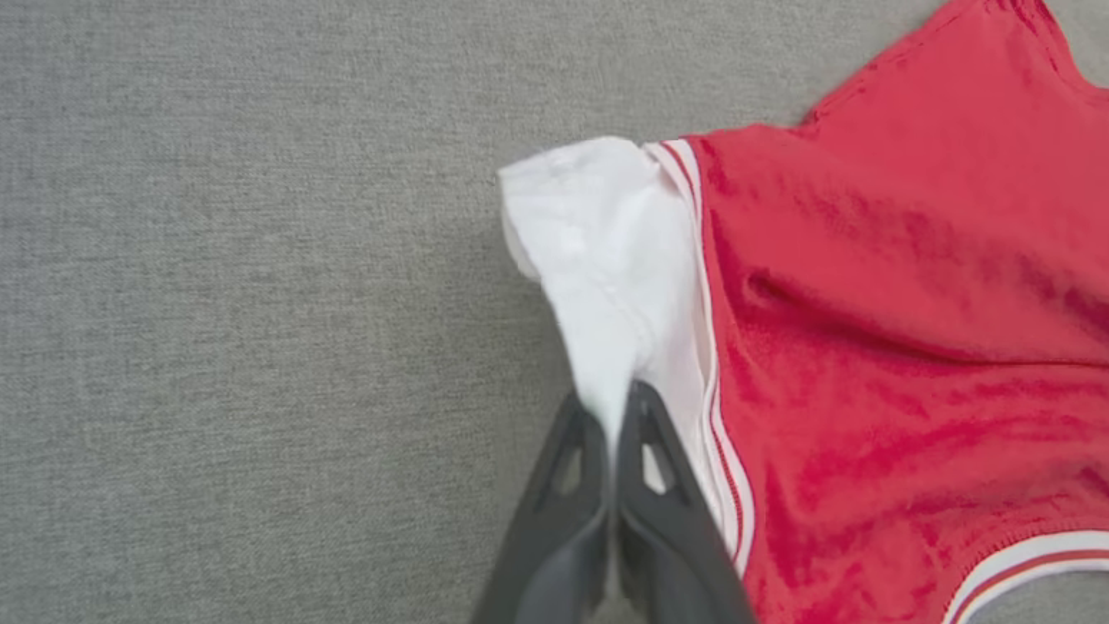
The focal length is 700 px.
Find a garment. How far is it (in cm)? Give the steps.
Location: (959, 321)
Edge pixels: (853, 77), (1076, 568)
Apparent size = √((1076 − 853)² + (568 − 77)²) = 539 px
True size ≈ 20.3 cm
Depth = focal length × true size / apparent size = 700 × 20.3 / 539 = 26.4 cm
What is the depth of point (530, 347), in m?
0.202
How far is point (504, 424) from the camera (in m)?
0.193
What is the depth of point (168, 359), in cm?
16.8
